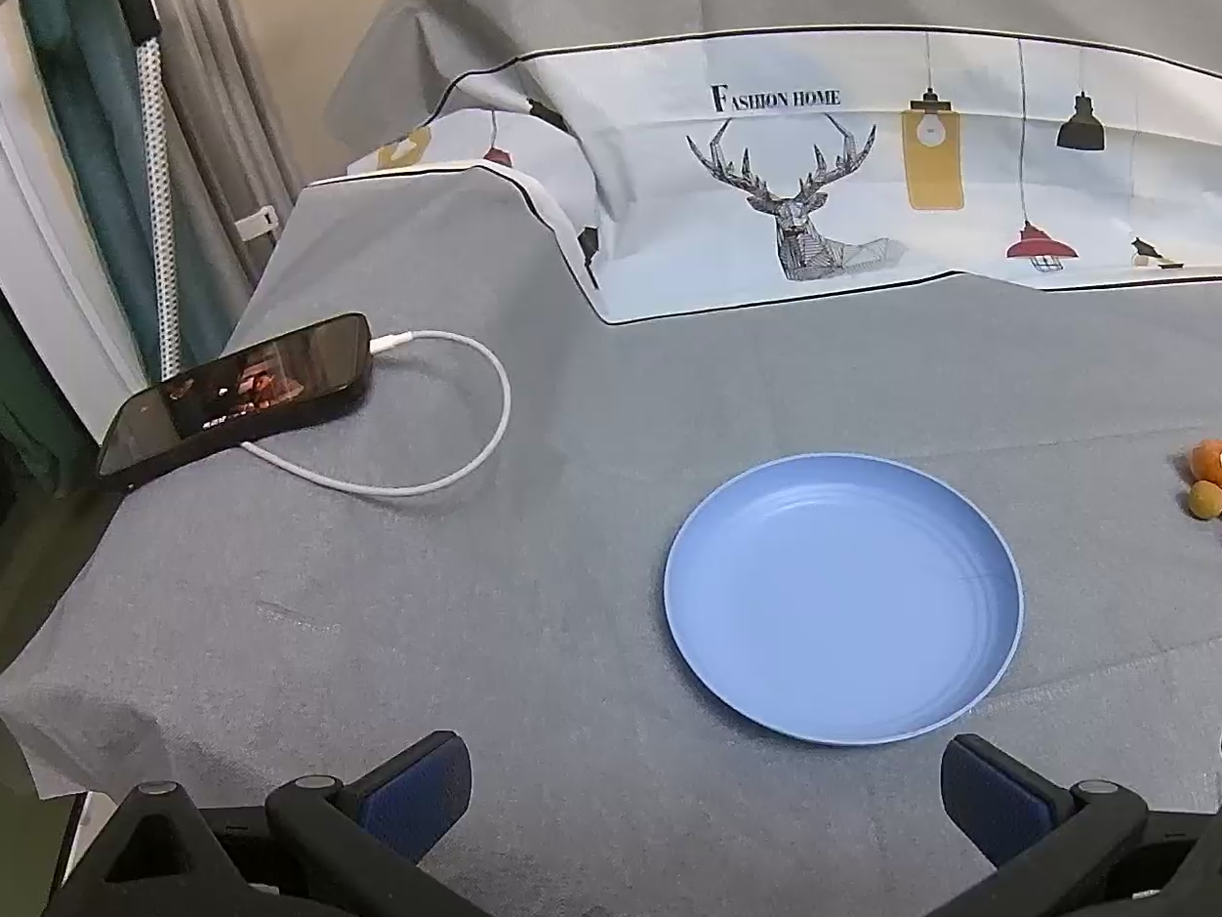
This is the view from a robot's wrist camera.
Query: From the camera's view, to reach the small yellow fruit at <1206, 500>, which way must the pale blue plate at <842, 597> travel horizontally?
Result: Right
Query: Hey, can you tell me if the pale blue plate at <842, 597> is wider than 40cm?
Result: No
